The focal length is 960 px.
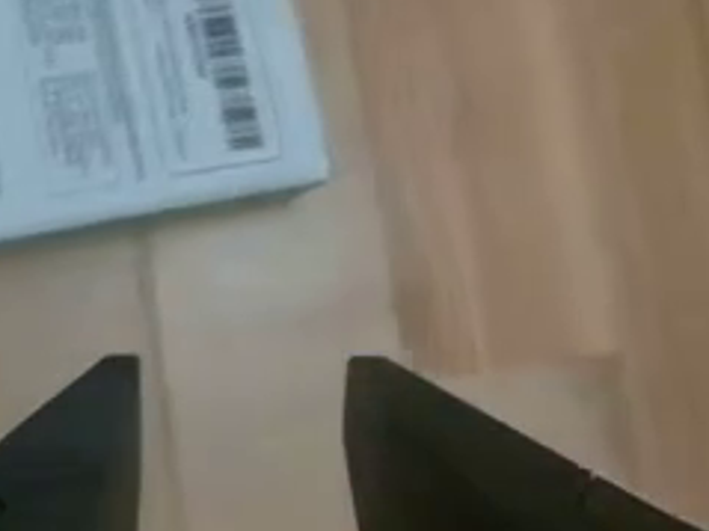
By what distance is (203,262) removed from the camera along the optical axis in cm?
17.0

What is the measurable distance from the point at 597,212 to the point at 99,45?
0.340ft

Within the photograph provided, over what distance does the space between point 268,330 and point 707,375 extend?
0.089 m

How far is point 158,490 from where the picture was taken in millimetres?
162

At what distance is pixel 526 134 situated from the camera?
19.7cm

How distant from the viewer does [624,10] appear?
0.687ft

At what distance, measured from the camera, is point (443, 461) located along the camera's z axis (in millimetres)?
83

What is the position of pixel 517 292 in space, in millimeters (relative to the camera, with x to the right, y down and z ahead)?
(29, 5, 192)

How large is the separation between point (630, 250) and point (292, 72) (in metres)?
0.080

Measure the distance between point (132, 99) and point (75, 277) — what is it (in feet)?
0.108

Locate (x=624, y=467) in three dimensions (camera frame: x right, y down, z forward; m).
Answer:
(0.049, 0.038, 0.196)

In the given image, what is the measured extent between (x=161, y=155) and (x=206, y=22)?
24 millimetres

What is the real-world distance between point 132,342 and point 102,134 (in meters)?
0.037

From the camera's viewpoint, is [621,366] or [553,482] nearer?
[553,482]

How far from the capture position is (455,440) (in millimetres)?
86

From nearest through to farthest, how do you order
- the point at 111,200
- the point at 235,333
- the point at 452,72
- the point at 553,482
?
the point at 553,482 < the point at 111,200 < the point at 235,333 < the point at 452,72

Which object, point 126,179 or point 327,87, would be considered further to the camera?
point 327,87

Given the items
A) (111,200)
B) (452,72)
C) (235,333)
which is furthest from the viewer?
(452,72)

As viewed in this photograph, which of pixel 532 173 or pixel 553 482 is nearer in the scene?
pixel 553 482

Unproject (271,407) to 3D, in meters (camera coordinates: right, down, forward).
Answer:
(-0.015, 0.025, 0.172)

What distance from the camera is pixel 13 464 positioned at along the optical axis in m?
0.073

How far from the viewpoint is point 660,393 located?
0.659 ft

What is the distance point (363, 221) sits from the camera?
18.2 cm
